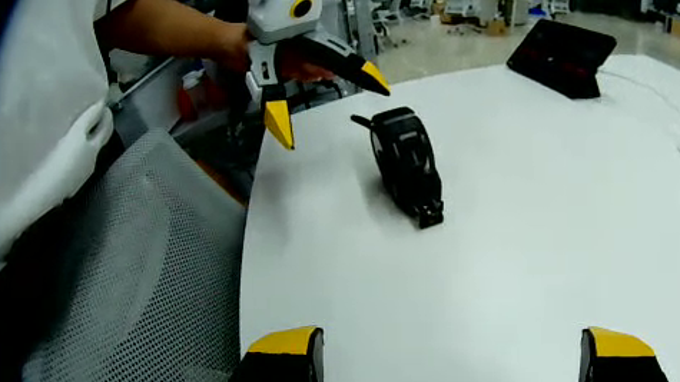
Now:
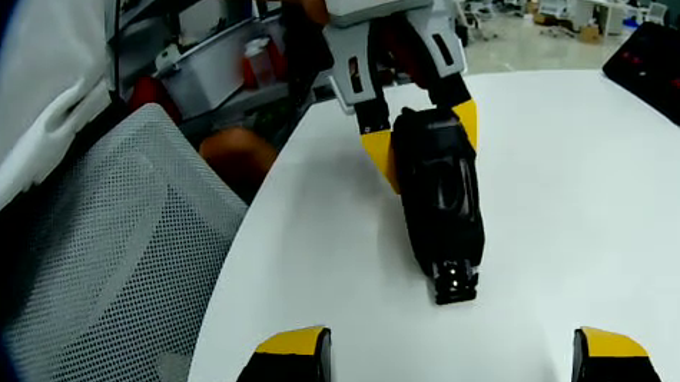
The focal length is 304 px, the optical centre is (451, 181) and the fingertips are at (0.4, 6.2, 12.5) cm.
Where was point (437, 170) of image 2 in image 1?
[409, 142]
